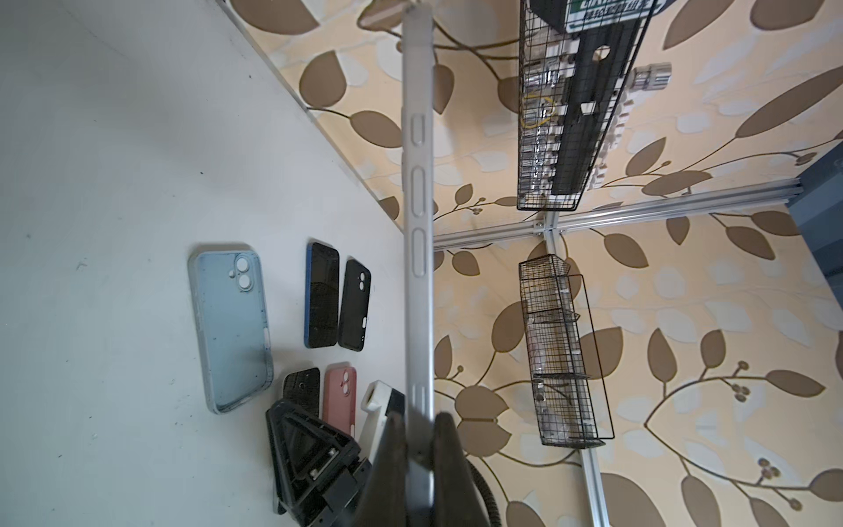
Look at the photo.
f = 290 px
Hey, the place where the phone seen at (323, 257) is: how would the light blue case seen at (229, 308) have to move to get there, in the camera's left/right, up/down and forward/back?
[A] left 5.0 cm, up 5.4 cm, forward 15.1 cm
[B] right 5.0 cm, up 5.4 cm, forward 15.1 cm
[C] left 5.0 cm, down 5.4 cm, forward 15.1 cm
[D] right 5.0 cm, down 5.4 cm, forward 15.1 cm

B

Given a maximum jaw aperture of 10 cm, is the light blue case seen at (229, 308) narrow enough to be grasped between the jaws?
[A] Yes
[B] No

A

